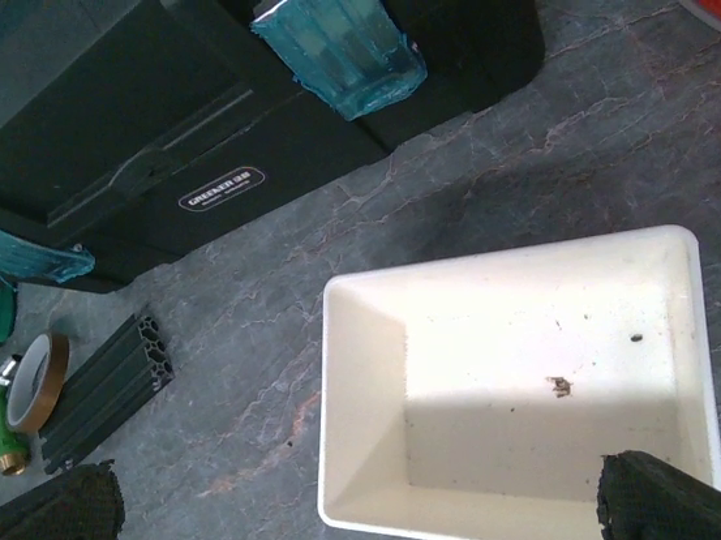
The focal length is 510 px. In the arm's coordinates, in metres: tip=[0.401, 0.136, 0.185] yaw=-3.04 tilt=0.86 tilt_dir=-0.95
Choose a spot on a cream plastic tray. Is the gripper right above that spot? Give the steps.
Cream plastic tray: at (364, 391)
Going straight down, the gripper lands at: (533, 458)
Error right in the image ~ -0.066 m
Error up in the image ~ 0.031 m
Image right, in the arm's axes = (cos(yaw), sin(yaw)) = (cos(-3.04), sin(-3.04)) = (-0.995, -0.101)
Image up, in the arm's axes = (-sin(yaw), cos(yaw)) = (0.101, -0.995)
Move = error right * image right + error up * image up = -0.066 * (-0.995, -0.101) + 0.031 * (0.101, -0.995) = (0.069, -0.024) m
New position = tip + move = (0.401, 0.136) + (0.069, -0.024) = (0.470, 0.112) m
Length of the move = sqrt(0.069**2 + (-0.024)**2) = 0.073 m
Lined up (within 0.02 m)? 0.073 >= 0.02, so no
